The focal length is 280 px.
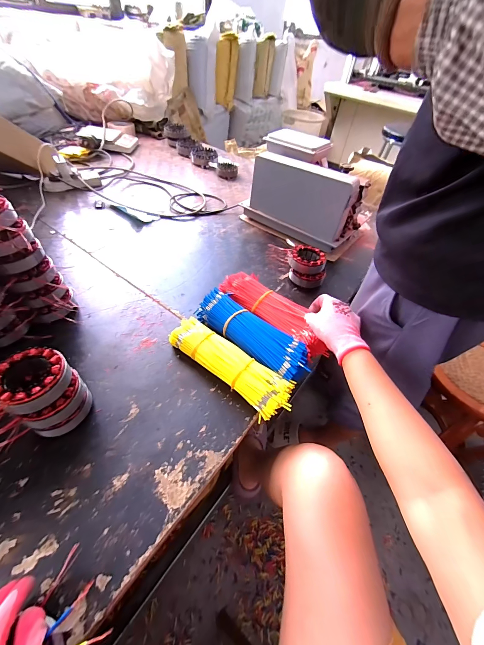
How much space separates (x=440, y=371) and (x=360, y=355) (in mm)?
574

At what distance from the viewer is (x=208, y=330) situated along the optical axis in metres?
0.520

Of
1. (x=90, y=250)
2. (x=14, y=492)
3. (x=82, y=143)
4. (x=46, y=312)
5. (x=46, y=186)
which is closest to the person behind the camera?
(x=14, y=492)

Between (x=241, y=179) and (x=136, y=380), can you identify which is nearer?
(x=136, y=380)

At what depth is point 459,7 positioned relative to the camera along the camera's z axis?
0.631 feet

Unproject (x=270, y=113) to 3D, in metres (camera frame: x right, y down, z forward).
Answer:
(0.228, -1.680, 2.248)

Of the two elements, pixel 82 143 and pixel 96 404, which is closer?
pixel 96 404

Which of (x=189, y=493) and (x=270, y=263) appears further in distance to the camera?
(x=270, y=263)

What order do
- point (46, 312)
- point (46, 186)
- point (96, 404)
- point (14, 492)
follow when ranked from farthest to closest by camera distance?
point (46, 186), point (46, 312), point (96, 404), point (14, 492)

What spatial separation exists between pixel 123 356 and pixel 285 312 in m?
0.329

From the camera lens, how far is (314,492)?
38.2 cm

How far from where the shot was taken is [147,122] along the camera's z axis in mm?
1362

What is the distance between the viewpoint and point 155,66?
134.7 centimetres

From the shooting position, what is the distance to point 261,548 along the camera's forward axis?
0.810 m

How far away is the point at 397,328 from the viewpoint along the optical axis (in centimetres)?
43.8

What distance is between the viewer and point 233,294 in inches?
24.23

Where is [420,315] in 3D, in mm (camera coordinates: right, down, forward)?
(258, -10, 404)

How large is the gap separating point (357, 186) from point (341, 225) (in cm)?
10.1

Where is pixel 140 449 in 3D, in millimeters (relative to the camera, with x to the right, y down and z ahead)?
(-153, 191, 422)

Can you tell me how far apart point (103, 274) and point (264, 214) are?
49.6cm

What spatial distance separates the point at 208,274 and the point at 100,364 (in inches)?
13.11

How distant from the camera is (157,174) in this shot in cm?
109.5

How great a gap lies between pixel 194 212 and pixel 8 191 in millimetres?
558
